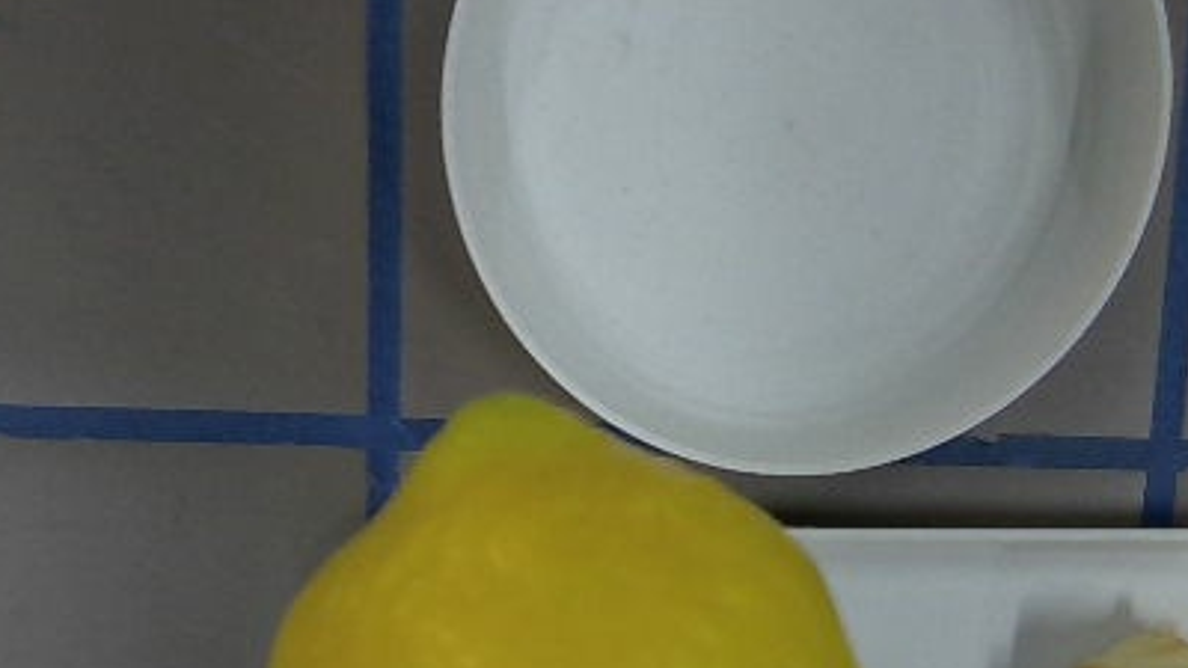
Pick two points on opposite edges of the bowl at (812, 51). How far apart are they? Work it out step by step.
True size ≈ 19.6 cm
Opposite edges: (444, 127), (1168, 127)
Size in the image = 1168 − 444 = 724 px
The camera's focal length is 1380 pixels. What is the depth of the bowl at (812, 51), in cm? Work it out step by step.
Depth = focal length × true size / size in the image = 1380 × 19.6 / 724 = 37.4 cm
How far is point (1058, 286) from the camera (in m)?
0.393
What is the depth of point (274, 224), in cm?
40.3
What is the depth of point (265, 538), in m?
0.422
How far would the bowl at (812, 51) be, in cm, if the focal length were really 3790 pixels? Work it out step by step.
Depth = focal length × true size / size in the image = 3790 × 19.6 / 724 = 102.6 cm
